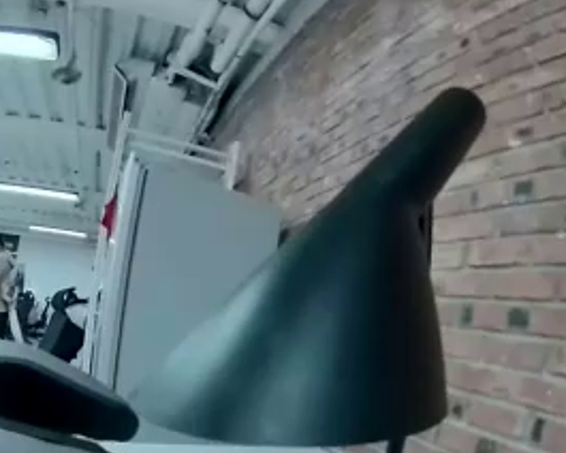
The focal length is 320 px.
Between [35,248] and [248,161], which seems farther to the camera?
[35,248]

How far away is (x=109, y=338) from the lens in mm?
828

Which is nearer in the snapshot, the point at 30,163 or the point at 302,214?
the point at 302,214

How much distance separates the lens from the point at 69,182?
393.7cm

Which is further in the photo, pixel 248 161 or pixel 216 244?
pixel 248 161

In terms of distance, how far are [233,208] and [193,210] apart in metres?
0.144

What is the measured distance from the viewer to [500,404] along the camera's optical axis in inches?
18.85

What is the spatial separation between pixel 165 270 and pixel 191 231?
15.1 cm

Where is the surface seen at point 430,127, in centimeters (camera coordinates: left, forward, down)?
(-9.4, 21.8, -6.7)

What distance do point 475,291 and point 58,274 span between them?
178.99 inches

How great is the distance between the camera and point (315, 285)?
0.129 meters

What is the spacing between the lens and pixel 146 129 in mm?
2757

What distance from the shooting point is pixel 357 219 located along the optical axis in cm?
15.8

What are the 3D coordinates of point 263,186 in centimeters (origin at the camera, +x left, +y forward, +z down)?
(8.8, 160.7, -18.8)

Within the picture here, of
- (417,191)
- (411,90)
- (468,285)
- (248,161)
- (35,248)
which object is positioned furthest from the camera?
(35,248)

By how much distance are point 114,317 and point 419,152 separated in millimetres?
916

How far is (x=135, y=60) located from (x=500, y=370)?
2666 millimetres

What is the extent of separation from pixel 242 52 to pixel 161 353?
164.7 cm

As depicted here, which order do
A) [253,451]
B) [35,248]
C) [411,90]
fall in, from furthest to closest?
[35,248] > [411,90] > [253,451]

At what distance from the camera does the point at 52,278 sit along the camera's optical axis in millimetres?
3619

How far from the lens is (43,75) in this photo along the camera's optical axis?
7.907 feet

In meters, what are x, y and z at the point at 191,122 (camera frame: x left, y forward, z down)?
(0.702, 2.656, -0.861)

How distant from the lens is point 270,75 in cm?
191.3
